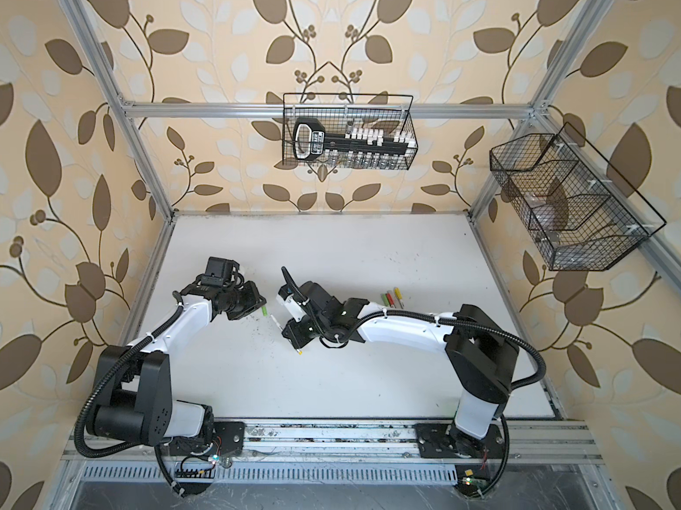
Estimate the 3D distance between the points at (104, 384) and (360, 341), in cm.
42.7
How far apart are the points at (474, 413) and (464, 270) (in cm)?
58.8
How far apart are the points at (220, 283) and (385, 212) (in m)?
0.79
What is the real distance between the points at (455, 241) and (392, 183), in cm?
30.6
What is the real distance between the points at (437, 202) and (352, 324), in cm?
83.5
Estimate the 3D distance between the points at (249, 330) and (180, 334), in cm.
42.7
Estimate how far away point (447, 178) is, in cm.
114.2
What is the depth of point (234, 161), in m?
1.11
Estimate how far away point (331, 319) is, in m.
0.67
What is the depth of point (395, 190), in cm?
119.5
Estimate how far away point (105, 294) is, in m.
0.90
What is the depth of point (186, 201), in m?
1.25
